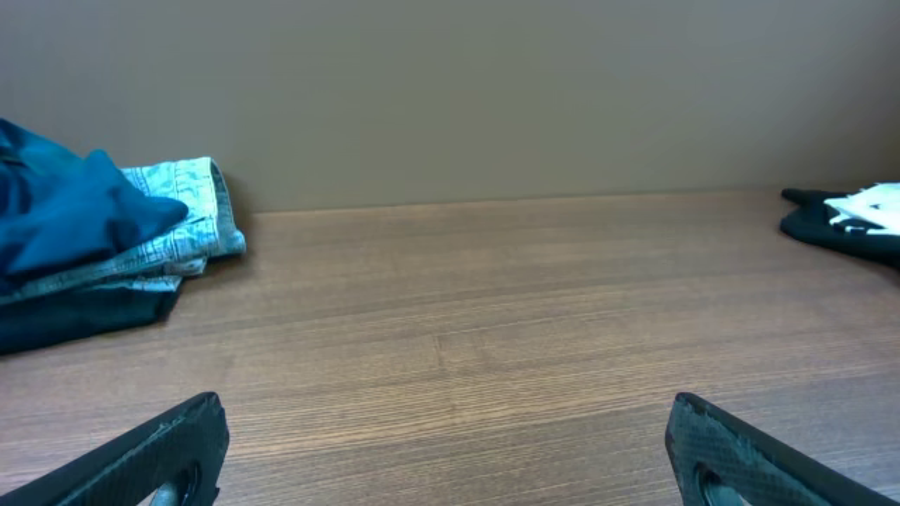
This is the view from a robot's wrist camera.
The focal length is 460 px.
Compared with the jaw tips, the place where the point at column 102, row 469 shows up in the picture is lower.
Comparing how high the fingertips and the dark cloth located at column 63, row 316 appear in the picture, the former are lower.
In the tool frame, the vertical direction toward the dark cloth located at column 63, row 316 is down.
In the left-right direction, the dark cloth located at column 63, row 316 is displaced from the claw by 31 cm to the left.
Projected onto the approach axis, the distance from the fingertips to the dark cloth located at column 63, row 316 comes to 23 cm.
